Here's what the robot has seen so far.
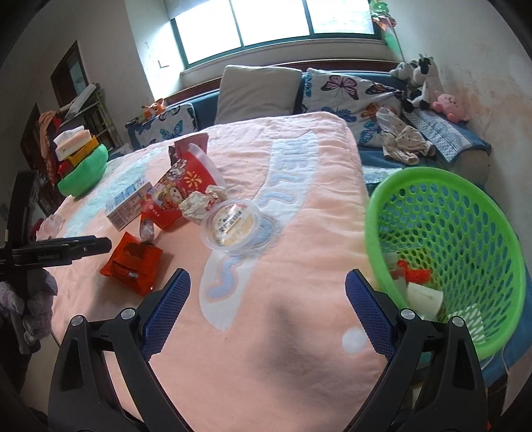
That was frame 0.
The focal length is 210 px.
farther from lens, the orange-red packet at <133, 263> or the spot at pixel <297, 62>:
The spot at pixel <297, 62>.
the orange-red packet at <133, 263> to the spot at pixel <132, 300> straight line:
5 cm.
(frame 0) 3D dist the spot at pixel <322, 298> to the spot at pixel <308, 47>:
198 cm.
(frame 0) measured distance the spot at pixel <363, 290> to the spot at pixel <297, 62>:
166 cm.
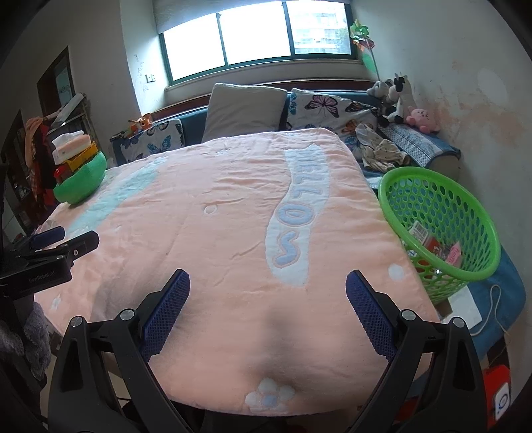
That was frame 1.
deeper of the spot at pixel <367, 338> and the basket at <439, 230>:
The basket at <439, 230>.
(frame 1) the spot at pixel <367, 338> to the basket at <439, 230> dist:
38 cm.
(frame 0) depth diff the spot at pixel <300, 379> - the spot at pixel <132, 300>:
-8 cm.
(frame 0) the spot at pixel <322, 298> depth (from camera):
16 cm.
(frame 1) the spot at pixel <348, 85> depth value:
134 cm.
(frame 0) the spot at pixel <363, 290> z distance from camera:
9 cm.
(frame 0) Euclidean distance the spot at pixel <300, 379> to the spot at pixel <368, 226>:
15 cm.
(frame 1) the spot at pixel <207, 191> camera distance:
40 cm.
